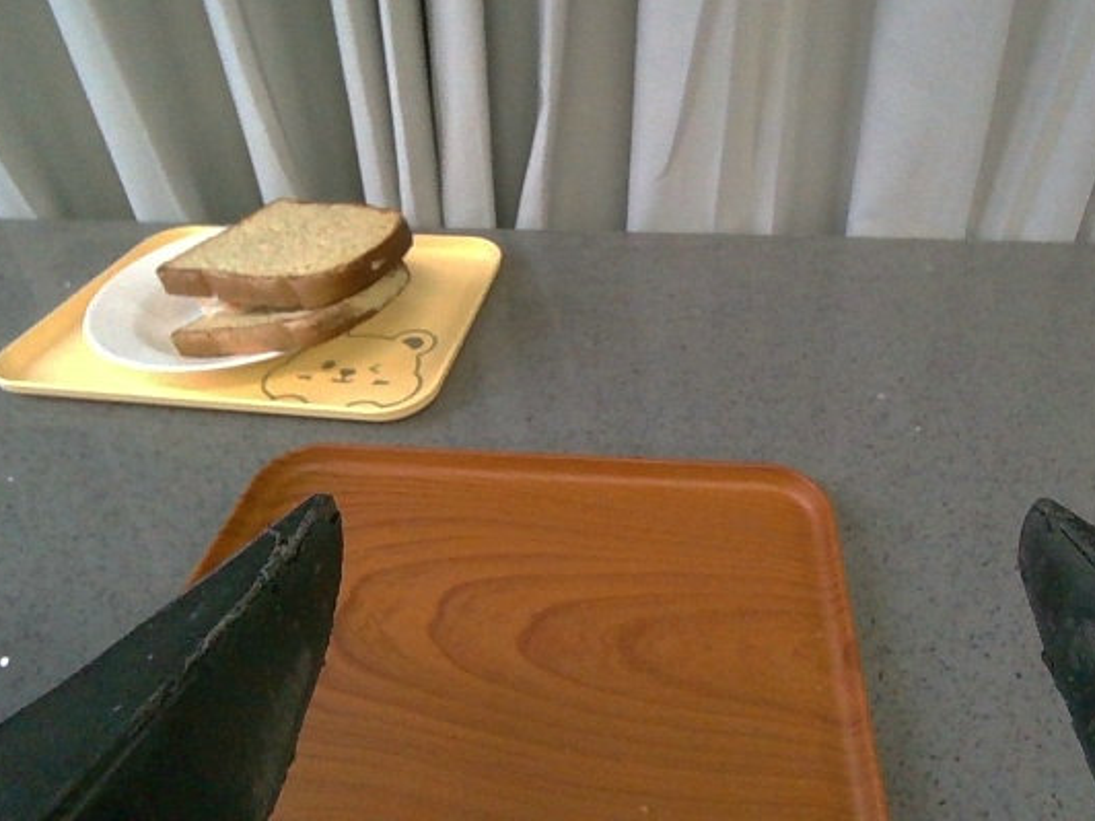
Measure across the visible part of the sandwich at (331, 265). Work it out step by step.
Real size ≈ 14.0 cm
Endpoints: (193, 296), (408, 249)
Apparent size = √((408 - 193)² + (296 - 249)²) = 220 px
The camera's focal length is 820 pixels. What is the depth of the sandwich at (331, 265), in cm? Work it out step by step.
Distance = focal length · real size / apparent size = 820 · 14.0 / 220 = 52.2 cm
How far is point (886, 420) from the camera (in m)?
0.493
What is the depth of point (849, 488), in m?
0.446
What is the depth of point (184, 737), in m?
0.068
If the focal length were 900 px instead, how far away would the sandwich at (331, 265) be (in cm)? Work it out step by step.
Distance = focal length · real size / apparent size = 900 · 14.0 / 220 = 57.3 cm
